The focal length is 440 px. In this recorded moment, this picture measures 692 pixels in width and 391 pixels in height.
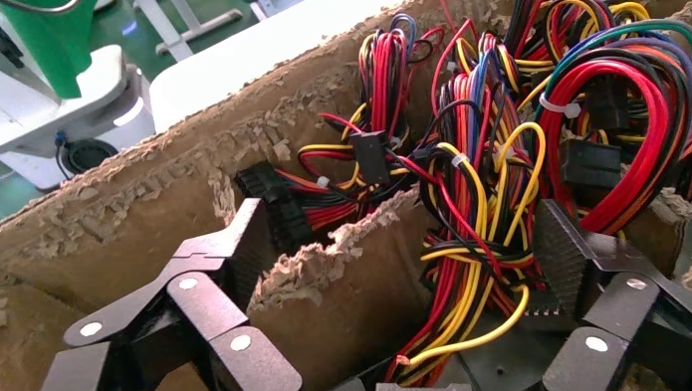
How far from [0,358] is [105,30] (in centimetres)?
340.4

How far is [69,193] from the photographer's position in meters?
0.230

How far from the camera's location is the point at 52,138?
5.622 feet

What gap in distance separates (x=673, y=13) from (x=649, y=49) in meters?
0.121

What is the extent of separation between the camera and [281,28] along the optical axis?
81.8 cm

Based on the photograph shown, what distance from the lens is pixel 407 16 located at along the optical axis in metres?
0.213

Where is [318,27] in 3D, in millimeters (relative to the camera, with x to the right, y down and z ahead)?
(-49, -302, 778)

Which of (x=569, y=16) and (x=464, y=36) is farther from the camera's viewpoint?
(x=464, y=36)

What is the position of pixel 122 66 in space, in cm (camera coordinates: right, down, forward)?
(-88.7, -51.7, 176.9)

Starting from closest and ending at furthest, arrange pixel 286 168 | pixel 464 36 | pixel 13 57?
pixel 464 36 < pixel 286 168 < pixel 13 57

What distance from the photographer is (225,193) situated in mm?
247

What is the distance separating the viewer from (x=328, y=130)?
255 mm

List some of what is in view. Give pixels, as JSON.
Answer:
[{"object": "power supply", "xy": [464, 272]}, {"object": "ragged divider", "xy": [345, 272]}]

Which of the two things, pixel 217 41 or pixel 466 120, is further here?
pixel 217 41

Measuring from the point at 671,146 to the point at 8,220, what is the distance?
29.2 centimetres

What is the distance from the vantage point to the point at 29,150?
1.719 m

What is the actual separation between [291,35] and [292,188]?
24.28 inches

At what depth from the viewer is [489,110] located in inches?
6.63
